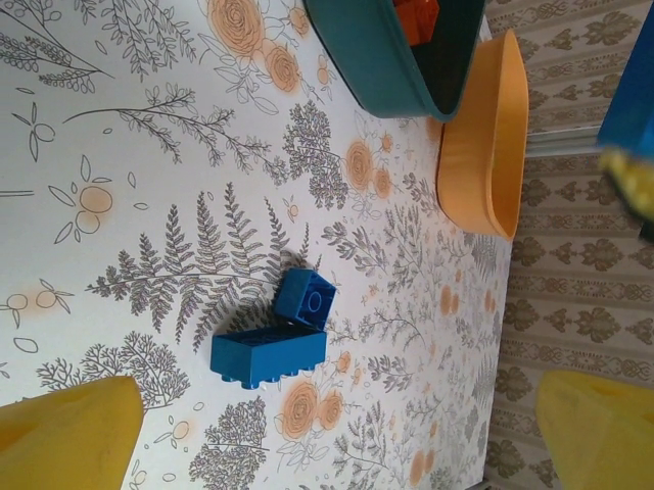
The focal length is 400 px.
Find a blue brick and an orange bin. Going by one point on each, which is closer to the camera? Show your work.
Blue brick: pixel (305, 298), depth ≈ 25.0 cm
Orange bin: pixel (484, 140), depth ≈ 42.9 cm
Depths: 25.0 < 42.9
Closer to the camera: blue brick
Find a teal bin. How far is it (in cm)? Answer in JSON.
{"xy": [395, 81], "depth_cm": 27.4}
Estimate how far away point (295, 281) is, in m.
0.250
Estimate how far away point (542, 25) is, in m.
0.633
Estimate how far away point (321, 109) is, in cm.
28.6
